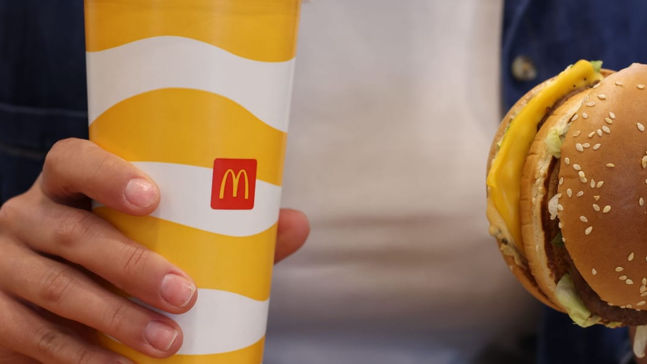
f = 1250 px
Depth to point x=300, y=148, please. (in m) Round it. 0.66 meters
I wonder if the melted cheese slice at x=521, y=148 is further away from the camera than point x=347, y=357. nope
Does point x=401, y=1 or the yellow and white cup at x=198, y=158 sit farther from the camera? point x=401, y=1
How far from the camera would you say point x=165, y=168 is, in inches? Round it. 18 inches
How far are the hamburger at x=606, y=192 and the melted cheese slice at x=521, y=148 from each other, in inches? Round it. 2 inches
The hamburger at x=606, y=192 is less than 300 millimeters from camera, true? nope
